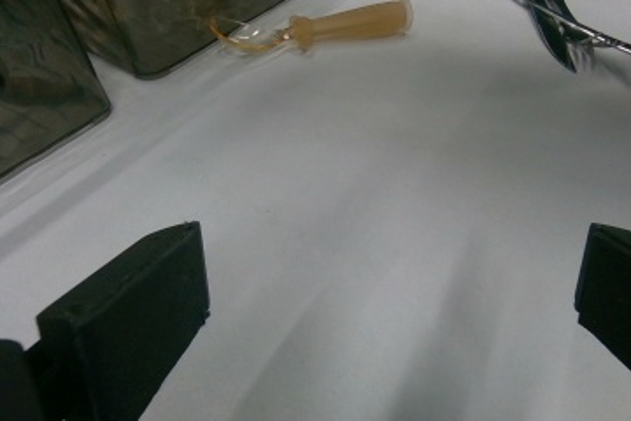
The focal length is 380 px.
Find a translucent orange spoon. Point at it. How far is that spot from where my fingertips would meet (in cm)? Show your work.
Where the fingertips would meet: at (390, 236), depth: about 11.4 cm
Translucent orange spoon: at (377, 21), depth: about 24.3 cm
Forward = object depth - fingertip depth = 24.3 - 11.4 = 12.9 cm
Right of the fingertips: about 0.3 cm
Down from the fingertips: about -12.8 cm
Distance = sqrt(forward^2 + right^2 + down^2) = sqrt(12.9^2 + 0.3^2 + (-12.8)^2) = 18.2 cm
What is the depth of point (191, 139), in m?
0.180
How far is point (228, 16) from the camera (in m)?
0.224
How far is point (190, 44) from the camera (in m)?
0.209
